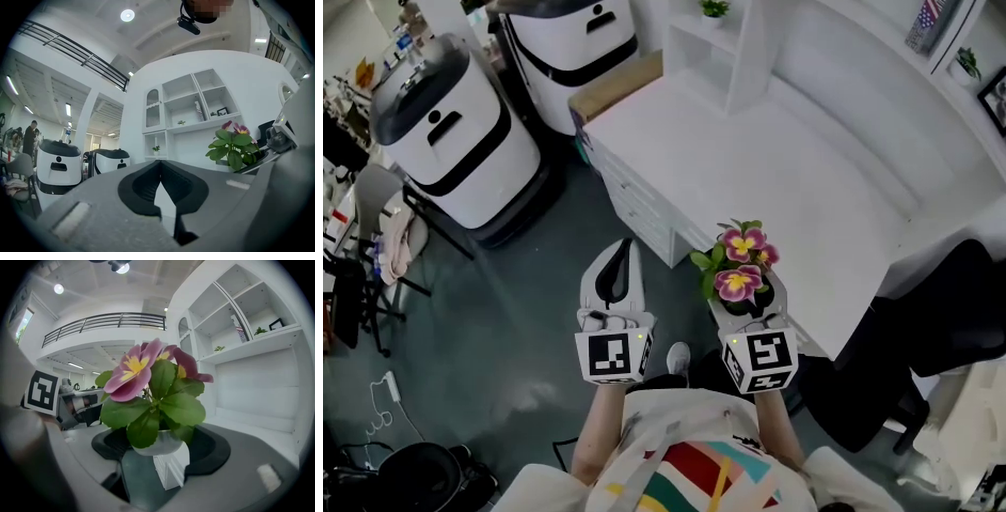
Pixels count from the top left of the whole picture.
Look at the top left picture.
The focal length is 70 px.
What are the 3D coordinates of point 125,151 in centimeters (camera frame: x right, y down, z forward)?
(-52.3, 42.1, 109.5)

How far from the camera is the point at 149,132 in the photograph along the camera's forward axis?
79.0 centimetres

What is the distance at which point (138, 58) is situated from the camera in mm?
2839

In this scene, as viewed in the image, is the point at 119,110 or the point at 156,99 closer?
the point at 156,99

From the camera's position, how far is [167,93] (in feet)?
3.407

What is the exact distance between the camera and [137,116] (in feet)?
4.913

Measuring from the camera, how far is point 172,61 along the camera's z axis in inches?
56.15

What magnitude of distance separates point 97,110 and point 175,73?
293.1cm

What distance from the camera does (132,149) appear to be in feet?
4.246

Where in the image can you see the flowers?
(236, 145)

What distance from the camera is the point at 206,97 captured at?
0.708 metres

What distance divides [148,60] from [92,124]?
15.471 feet

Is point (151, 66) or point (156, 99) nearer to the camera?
point (156, 99)

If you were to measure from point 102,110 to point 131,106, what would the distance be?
1.613 meters

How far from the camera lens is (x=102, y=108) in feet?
7.535

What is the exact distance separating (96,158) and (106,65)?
2.815 metres

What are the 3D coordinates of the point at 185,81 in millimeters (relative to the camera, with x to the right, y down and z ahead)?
(360, -573, 850)

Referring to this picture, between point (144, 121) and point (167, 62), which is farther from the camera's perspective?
point (167, 62)
